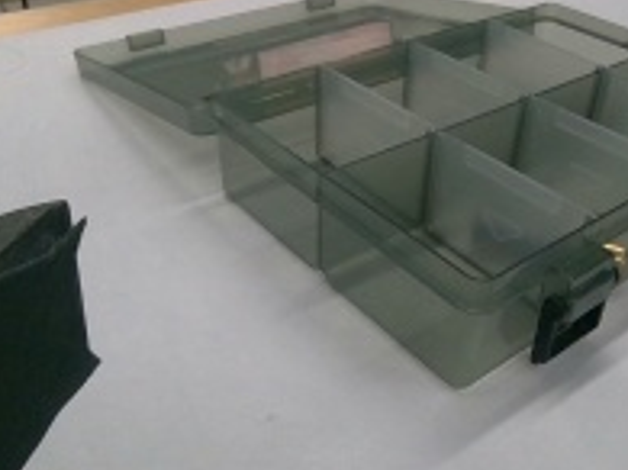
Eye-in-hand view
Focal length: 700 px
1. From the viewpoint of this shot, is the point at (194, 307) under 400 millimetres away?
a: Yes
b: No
a
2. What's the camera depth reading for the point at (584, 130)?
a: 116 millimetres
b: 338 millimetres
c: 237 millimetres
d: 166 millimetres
c
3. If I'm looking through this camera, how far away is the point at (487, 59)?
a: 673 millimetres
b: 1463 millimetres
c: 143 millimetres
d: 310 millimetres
d
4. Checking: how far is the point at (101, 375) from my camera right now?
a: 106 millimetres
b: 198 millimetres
b
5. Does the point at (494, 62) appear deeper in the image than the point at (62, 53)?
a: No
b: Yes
a
